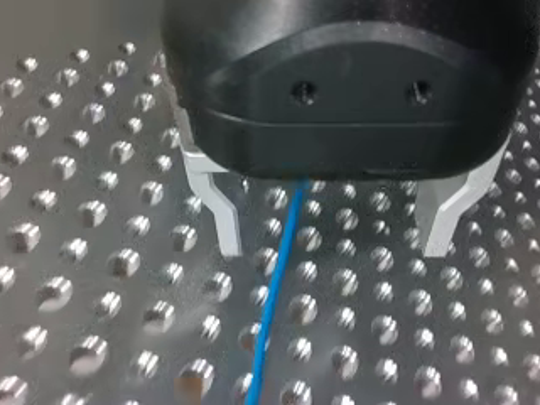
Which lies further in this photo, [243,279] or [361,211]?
[361,211]

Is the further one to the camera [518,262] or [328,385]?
[518,262]

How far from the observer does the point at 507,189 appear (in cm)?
23.5

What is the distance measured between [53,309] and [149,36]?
5.24 inches

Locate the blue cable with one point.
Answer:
[277,279]

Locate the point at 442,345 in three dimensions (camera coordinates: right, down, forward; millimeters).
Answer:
(58, 48, 168)

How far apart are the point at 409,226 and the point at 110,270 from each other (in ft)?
0.37

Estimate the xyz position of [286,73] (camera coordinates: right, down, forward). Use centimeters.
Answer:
(0.2, -1.8, 7.3)

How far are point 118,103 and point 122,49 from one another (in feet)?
0.11

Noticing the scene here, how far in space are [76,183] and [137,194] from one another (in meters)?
0.02

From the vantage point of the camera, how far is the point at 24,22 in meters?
0.21

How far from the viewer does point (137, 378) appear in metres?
0.13

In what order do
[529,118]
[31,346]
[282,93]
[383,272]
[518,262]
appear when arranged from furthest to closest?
[529,118]
[518,262]
[383,272]
[31,346]
[282,93]

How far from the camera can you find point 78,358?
0.13 meters

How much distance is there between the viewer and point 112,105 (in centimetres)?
19.4

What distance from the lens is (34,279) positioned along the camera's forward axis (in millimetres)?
143

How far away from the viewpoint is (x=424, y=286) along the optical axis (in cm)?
18.2

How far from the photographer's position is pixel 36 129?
0.18m
